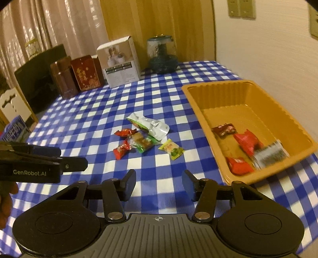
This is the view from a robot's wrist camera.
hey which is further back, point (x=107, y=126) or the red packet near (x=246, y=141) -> Point (x=107, y=126) is further away.
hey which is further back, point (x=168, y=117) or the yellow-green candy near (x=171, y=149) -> Point (x=168, y=117) is further away.
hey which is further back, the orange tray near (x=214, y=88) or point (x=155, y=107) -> Point (x=155, y=107) is further away.
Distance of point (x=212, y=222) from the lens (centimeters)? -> I'd say 5 cm.
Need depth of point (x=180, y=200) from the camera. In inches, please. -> Estimated at 8 in.
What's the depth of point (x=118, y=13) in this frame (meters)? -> 0.46 m, roughly.
